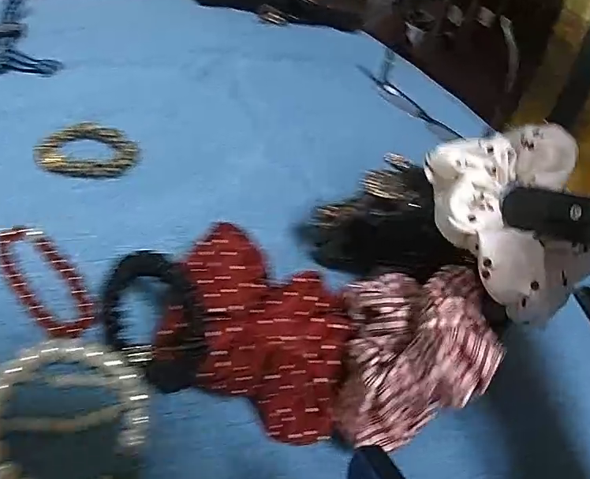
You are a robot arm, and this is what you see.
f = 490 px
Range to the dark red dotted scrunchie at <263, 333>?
around 18.1 cm
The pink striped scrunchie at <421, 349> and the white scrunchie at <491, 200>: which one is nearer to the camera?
the pink striped scrunchie
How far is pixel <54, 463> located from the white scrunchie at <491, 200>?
around 20.5 cm
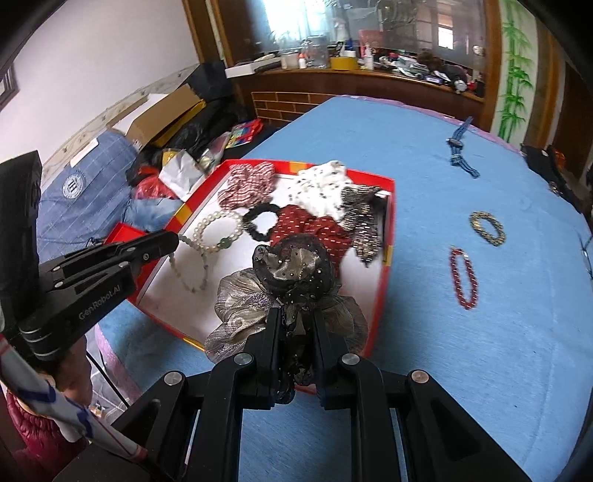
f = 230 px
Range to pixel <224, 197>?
around 28.2 cm
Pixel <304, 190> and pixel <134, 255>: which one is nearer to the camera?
pixel <134, 255>
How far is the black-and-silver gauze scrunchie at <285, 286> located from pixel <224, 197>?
around 19.9 cm
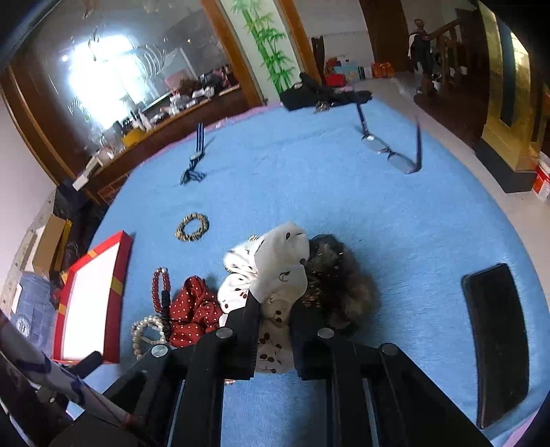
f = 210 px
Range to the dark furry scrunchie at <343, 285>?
around 16.2 cm
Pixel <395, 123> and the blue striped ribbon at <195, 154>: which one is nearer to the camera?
pixel <395, 123>
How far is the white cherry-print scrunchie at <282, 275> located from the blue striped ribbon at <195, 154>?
around 50.8 cm
